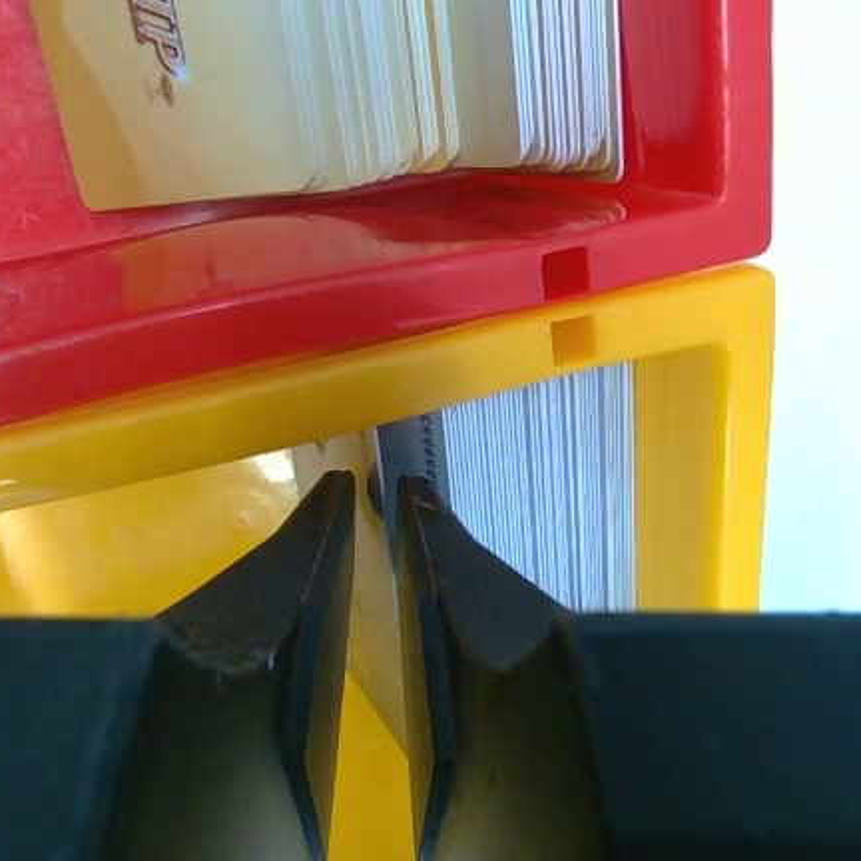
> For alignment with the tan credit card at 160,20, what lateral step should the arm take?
3.7 cm left
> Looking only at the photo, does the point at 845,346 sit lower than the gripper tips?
no
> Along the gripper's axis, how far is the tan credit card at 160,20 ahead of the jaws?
5.6 cm
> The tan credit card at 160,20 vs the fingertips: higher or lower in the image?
higher
